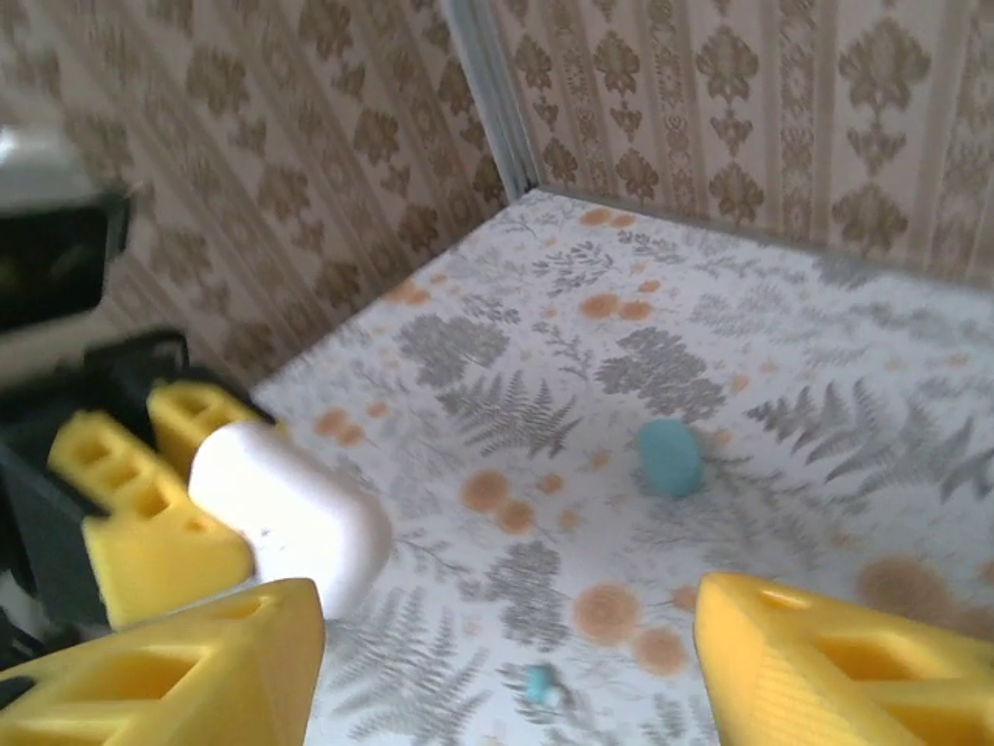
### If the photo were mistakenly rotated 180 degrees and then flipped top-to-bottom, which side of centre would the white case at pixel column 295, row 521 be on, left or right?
Right.

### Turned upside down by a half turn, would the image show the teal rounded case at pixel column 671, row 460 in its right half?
No.

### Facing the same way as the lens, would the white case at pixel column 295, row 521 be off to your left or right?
Left.

